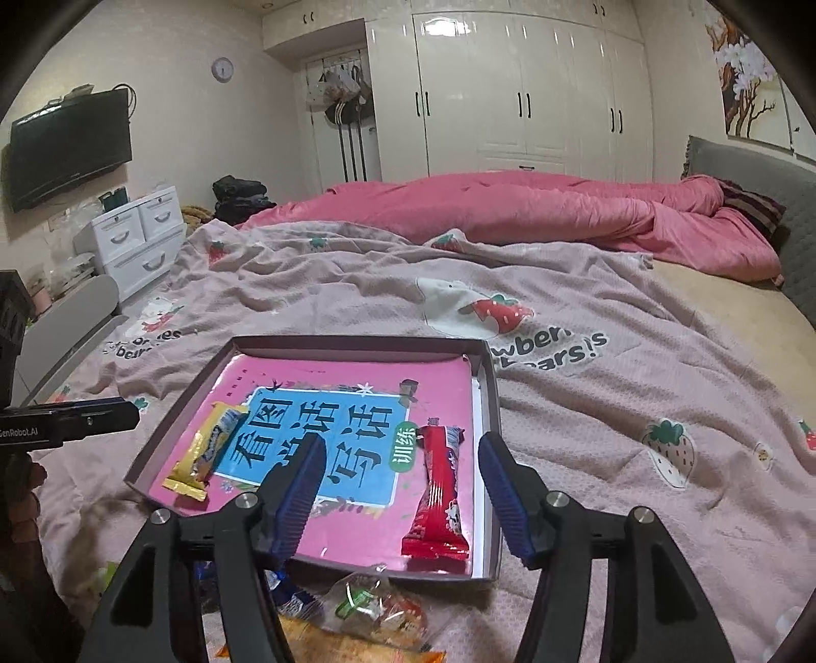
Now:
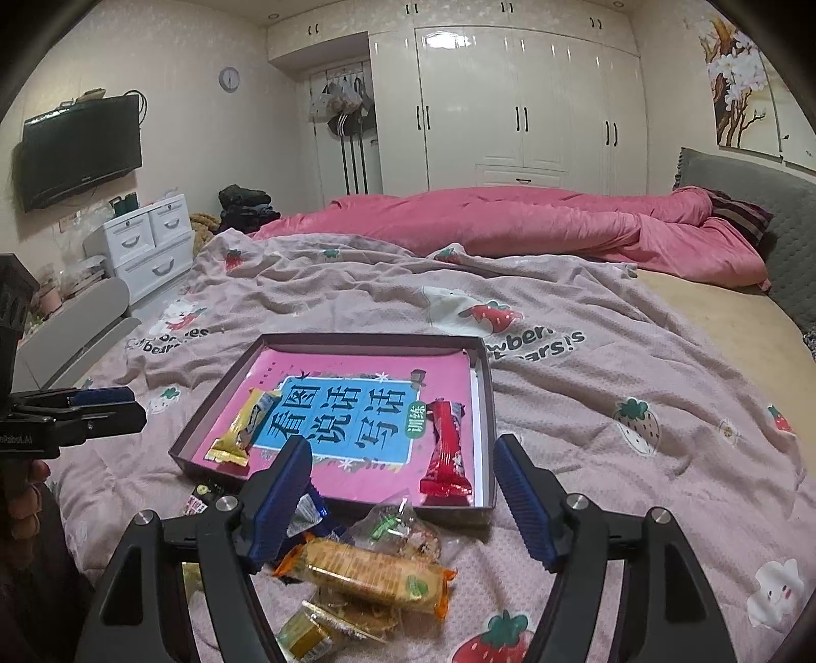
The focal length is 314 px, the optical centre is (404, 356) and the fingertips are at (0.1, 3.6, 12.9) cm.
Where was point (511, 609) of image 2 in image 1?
out of view
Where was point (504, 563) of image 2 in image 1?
[507, 633]
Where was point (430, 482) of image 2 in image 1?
[415, 540]
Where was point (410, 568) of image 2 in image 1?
[383, 659]
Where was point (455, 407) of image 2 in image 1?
[451, 435]
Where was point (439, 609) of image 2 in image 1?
out of view
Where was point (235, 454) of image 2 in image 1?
[191, 486]
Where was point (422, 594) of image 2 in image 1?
out of view
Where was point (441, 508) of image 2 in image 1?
[427, 579]
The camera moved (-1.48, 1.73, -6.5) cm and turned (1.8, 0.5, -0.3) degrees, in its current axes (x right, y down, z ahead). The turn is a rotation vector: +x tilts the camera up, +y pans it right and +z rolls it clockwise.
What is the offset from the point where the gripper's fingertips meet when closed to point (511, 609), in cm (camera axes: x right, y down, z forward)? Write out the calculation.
Same point in image 1: out of view, so can't triangulate
Depth ≈ 13.1 cm
Right of the camera ≈ 6.3 cm
Down from the camera ≈ 14.8 cm
Offset = (right, down, depth) - fingertips = (6.3, 14.8, 13.1) - (0.1, 3.6, 12.9) = (6.2, 11.2, 0.2) cm
Is that point where the fingertips would close? no
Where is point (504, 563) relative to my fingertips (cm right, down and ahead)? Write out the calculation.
Same point in image 1: (507, 633)
Lens distortion: too large to triangulate
Depth ≈ 17.0 cm
Right of the camera ≈ 6.8 cm
Down from the camera ≈ 14.0 cm
Offset = (right, down, depth) - fingertips = (6.8, 14.0, 17.0) - (0.1, 3.6, 12.9) = (6.7, 10.4, 4.1) cm
Is that point where the fingertips would close? no
